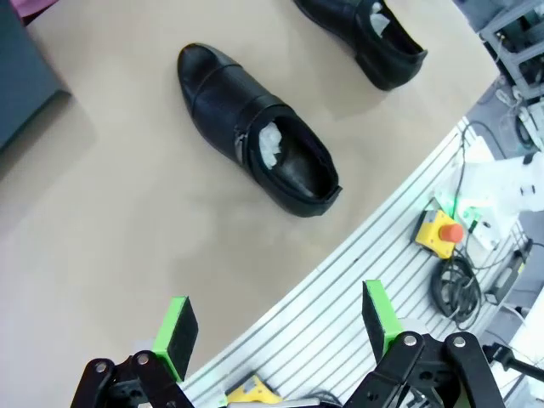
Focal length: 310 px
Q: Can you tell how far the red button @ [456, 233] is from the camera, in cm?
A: 51.1 cm
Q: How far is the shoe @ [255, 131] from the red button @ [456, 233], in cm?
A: 43.2 cm
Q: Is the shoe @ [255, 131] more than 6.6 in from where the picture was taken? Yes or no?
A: yes
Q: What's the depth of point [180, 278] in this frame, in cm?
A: 37.5 cm
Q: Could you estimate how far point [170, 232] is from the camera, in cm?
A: 37.4 cm
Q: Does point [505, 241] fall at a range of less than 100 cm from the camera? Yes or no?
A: yes
